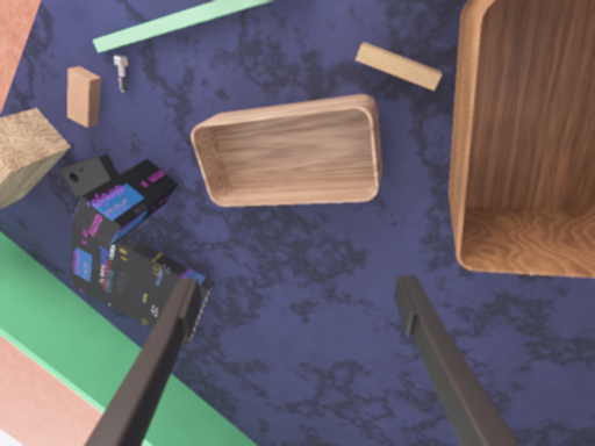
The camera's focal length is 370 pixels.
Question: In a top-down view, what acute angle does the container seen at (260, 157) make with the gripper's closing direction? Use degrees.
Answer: 10

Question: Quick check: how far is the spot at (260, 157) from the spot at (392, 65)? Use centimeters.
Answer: 16.1

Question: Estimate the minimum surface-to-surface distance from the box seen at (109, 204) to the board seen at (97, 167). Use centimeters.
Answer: 2.2

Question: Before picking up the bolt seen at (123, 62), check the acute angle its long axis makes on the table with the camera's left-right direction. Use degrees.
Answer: 79

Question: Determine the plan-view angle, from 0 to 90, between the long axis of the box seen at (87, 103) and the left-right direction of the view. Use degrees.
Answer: 67

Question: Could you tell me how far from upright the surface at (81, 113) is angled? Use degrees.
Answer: 88

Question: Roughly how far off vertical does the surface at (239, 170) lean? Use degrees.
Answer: 90

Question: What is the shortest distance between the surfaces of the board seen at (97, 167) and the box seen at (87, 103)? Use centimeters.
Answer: 3.6

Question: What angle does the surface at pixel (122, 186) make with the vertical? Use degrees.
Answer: 0

